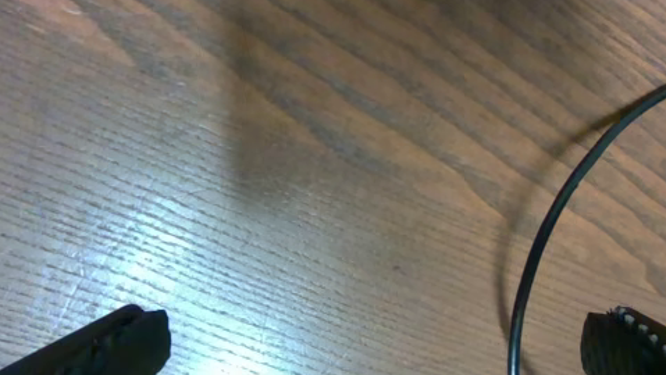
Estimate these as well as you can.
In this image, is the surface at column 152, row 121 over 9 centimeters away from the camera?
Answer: Yes
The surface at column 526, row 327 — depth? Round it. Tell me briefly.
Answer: Depth: 20 centimeters.
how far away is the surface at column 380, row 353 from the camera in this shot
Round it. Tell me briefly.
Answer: I'd estimate 20 centimeters.
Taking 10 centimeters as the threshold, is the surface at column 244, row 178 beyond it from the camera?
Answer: Yes
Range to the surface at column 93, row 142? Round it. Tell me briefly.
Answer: It's roughly 17 centimeters from the lens.
